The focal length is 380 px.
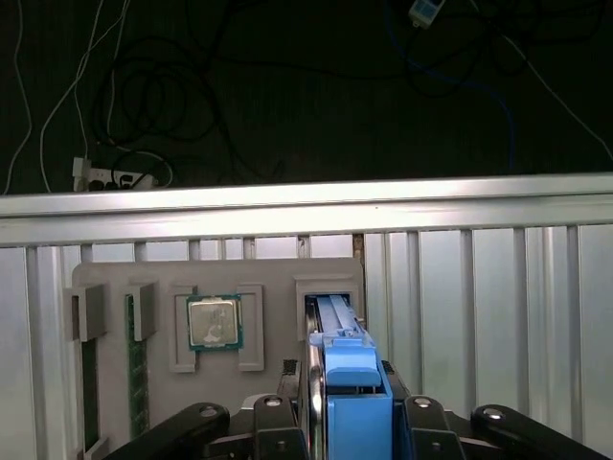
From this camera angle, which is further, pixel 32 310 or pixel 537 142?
pixel 537 142

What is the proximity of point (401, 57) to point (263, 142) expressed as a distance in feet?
1.57

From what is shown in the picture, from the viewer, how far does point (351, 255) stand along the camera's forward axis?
27.8 cm

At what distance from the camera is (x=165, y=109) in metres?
1.11

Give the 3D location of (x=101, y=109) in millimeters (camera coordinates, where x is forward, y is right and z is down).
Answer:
(1108, -607, -370)

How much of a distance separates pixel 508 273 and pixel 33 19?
143.4 cm

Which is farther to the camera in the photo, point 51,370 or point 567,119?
point 567,119

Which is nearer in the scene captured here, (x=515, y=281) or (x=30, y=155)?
(x=515, y=281)

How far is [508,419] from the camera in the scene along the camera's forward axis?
0.335 feet

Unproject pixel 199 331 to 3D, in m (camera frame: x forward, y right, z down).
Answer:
(0.258, -0.073, 0.065)

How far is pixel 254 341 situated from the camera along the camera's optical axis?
0.26 metres

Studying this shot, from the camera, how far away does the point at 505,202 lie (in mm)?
279

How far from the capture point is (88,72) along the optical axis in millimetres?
1109

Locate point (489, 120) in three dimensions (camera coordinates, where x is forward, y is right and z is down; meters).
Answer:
(1.126, 0.549, -0.344)

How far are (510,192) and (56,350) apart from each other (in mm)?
355

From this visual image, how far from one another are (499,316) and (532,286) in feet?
0.11

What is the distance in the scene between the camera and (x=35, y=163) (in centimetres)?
110.7

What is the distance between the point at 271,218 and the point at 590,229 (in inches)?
9.39

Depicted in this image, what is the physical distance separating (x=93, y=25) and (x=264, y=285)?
1.22 metres

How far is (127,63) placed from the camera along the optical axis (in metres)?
1.11

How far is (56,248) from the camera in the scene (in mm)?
275
